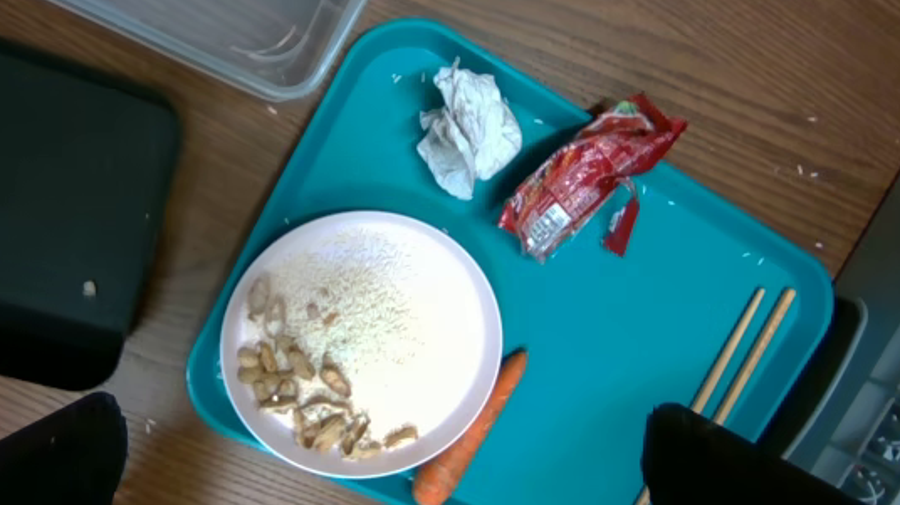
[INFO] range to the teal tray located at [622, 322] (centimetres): 40.2
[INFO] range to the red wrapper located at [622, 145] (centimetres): 35.1
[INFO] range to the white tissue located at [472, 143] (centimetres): 32.7
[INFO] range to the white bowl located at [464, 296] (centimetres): 37.1
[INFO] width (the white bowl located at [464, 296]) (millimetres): 185
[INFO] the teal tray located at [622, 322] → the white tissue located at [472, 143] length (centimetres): 18.7
